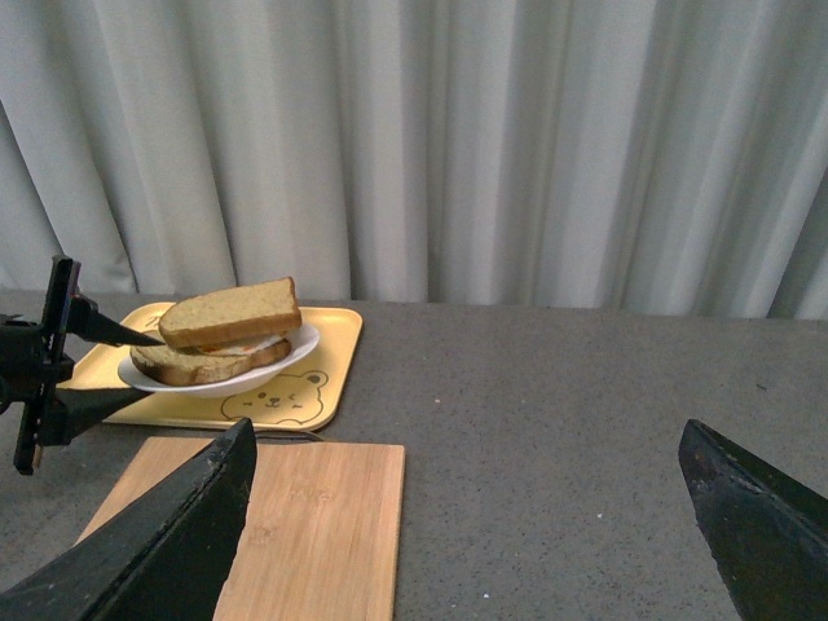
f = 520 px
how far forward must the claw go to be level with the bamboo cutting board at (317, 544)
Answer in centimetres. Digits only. 16.6
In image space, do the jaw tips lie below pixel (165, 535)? no
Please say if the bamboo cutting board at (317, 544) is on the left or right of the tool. left
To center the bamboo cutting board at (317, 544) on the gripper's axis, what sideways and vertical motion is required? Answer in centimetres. 7.9 to the left, 26.2 down
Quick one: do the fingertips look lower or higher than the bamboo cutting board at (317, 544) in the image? higher
